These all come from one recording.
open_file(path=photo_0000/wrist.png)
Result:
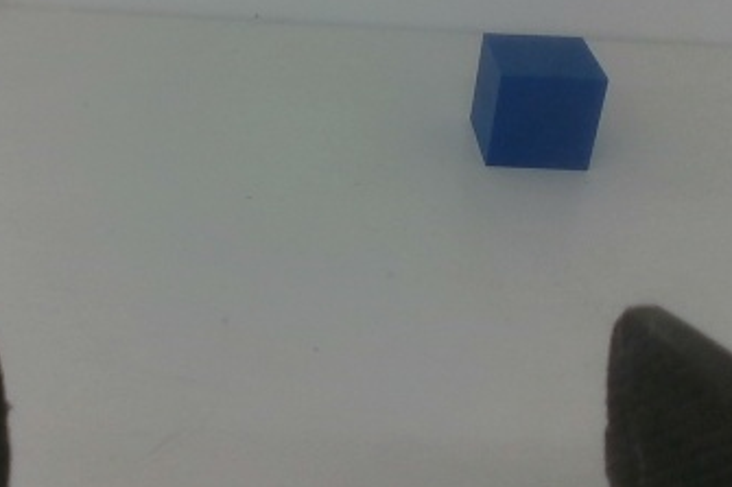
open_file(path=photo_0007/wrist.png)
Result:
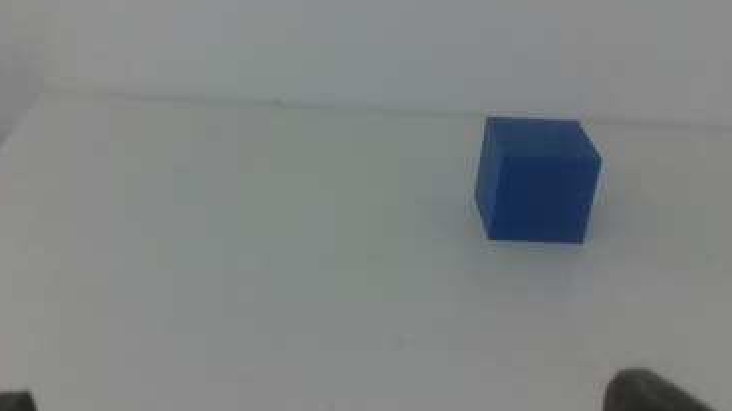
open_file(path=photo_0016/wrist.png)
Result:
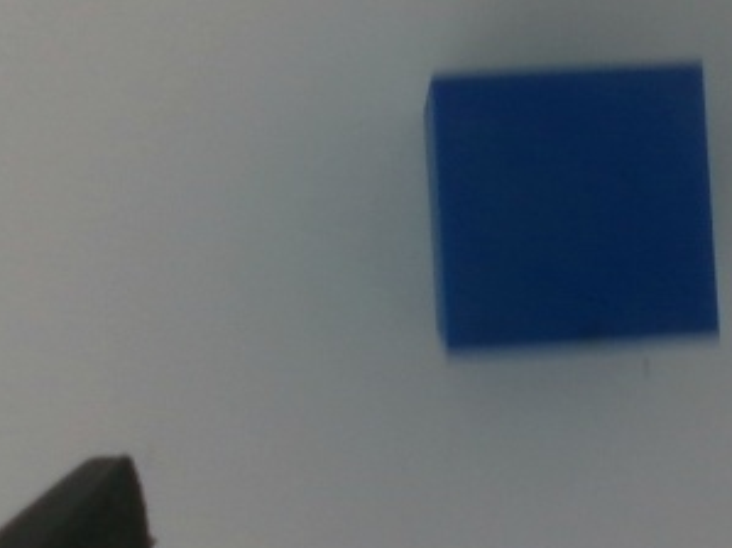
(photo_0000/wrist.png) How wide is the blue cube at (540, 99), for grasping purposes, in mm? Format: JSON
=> {"estimate_mm": 63}
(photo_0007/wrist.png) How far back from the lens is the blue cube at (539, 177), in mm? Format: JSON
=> {"estimate_mm": 467}
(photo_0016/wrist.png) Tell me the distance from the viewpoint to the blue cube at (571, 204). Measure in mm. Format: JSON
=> {"estimate_mm": 201}
